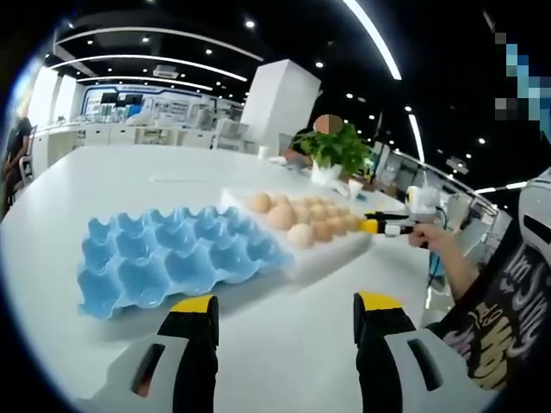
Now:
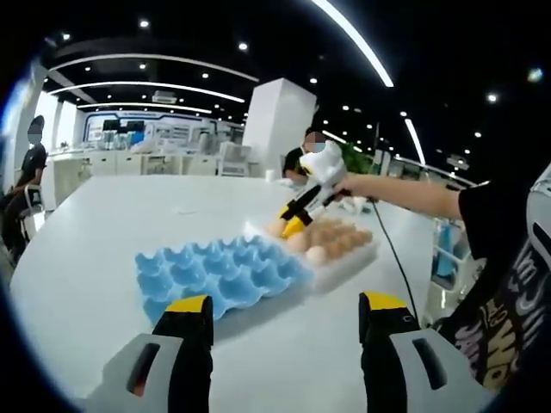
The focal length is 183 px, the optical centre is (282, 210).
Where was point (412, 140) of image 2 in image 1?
[414, 136]
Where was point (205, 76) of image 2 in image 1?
[208, 52]
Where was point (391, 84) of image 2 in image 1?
[399, 77]
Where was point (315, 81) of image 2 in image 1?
[321, 65]
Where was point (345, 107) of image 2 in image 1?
[349, 95]
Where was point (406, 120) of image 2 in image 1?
[410, 116]
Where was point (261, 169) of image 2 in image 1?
[256, 147]
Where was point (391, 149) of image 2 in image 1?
[391, 142]
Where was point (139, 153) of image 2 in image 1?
[134, 126]
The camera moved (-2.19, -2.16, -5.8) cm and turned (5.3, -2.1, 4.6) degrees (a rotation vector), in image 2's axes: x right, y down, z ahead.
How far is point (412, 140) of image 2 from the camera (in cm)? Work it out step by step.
Match in image 1: (414, 136)
Lens distortion: too large to triangulate
Depth ≈ 412.3 cm
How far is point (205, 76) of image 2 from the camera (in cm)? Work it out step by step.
Match in image 1: (208, 52)
Lens distortion: too large to triangulate
Depth ≈ 330.7 cm
